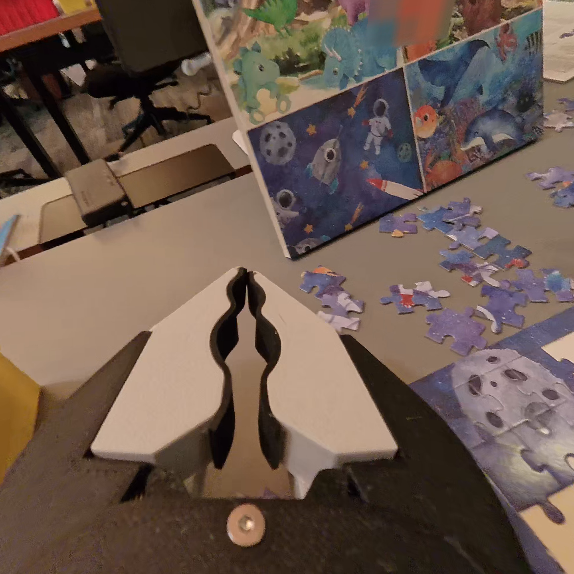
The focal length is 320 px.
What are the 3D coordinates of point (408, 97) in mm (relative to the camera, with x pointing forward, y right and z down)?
(304, 102, -163)

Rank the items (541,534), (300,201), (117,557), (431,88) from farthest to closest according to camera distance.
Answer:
(431,88) → (300,201) → (541,534) → (117,557)

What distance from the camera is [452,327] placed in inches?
9.41

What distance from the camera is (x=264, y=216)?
0.347 meters

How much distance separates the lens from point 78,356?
24.8 centimetres

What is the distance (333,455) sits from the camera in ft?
0.209

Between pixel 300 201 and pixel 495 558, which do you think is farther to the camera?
pixel 300 201

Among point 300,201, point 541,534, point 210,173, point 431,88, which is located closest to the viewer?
point 541,534

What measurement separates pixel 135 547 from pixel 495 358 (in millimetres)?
235

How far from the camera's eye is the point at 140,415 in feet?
0.219

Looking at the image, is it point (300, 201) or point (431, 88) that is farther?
point (431, 88)

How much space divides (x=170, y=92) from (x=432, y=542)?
340.5cm

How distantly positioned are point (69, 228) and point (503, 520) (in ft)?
1.488

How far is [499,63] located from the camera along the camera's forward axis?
33.2cm

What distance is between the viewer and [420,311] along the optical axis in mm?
251

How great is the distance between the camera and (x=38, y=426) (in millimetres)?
210

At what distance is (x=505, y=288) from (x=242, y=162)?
12.75 inches

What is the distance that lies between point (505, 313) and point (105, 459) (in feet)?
0.861

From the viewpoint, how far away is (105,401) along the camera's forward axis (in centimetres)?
6.9

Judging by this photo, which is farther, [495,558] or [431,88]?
[431,88]

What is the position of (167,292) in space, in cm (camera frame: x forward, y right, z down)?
(28.8, -11.4, 0.5)

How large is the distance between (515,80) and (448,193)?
0.395 feet

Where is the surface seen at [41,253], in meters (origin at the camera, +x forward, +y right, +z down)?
(0.346, -0.288, -0.039)
